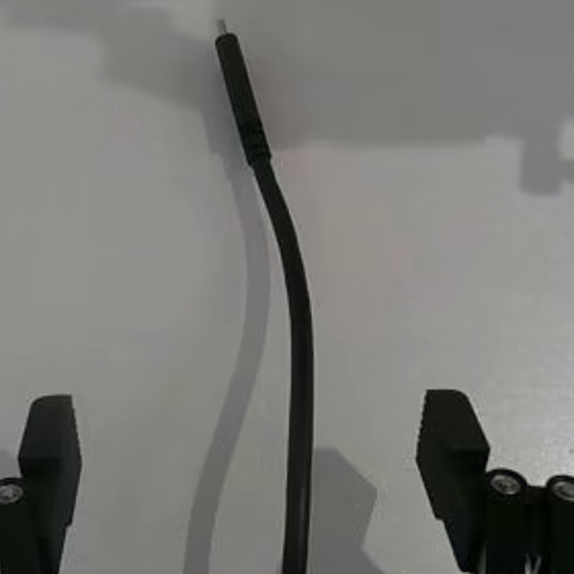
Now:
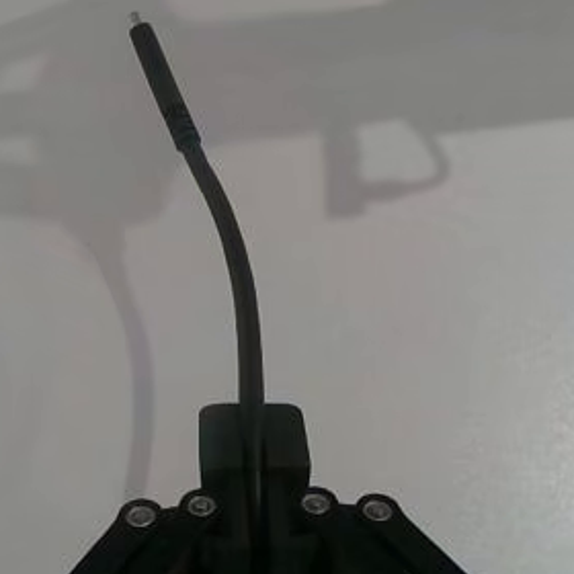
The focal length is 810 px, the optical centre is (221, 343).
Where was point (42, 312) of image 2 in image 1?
[52, 200]
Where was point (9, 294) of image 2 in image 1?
[17, 172]
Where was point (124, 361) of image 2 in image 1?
[138, 273]
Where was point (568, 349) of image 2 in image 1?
out of view
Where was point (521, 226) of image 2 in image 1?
out of view
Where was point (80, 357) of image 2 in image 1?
[90, 259]
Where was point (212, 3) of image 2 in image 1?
out of view
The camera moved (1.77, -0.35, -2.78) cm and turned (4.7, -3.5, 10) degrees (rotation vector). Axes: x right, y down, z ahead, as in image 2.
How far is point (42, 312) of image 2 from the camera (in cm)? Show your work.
Match in image 1: (52, 200)
Lens distortion: small
With the camera's turn undone = (52, 200) rotated by (-4.7, 3.5, -10) degrees = (88, 295)
Disparity in x = 88 - 42 = 46 px
Pixels from centre = 88 - 221 = -133 px
Depth = (focal length × move right - pixels from centre × move ahead) / disparity = (810 × 1.77 - (-133) × (-2.78)) / 46 = (1433.7 - 369.74) / 46 = 1063.96 / 46 = 23.1 cm
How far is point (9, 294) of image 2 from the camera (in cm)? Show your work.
Match in image 1: (17, 172)
Lens distortion: small
With the camera's turn undone = (17, 172) rotated by (-4.7, 3.5, -10) degrees = (51, 275)
Disparity in x = 51 - 9 = 42 px
Pixels from centre = 51 - 221 = -170 px
Depth = (focal length × move right - pixels from centre × move ahead) / disparity = (810 × 1.77 - (-170) × (-2.78)) / 42 = (1433.7 - 472.6) / 42 = 961.1 / 42 = 22.9 cm
